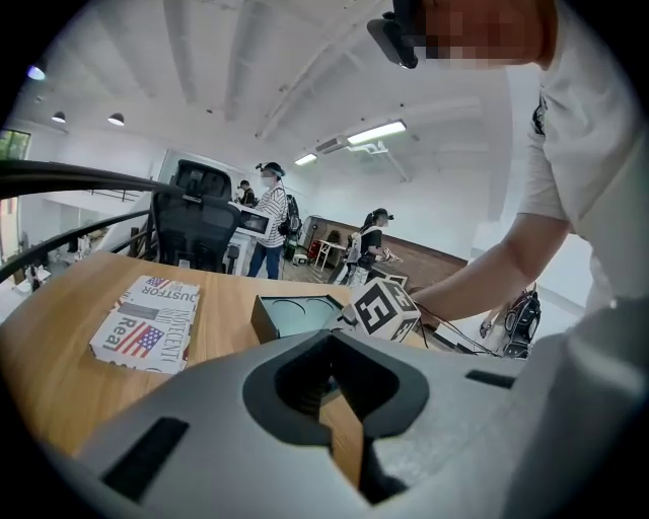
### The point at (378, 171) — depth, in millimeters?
approximately 3664 mm

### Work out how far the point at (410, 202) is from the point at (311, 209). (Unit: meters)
approximately 3.758 m

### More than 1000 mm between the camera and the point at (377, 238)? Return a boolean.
true

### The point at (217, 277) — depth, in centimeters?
approximately 48.5 cm

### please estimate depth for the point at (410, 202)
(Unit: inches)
approximately 117.9 in

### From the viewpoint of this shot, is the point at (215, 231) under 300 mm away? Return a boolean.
false

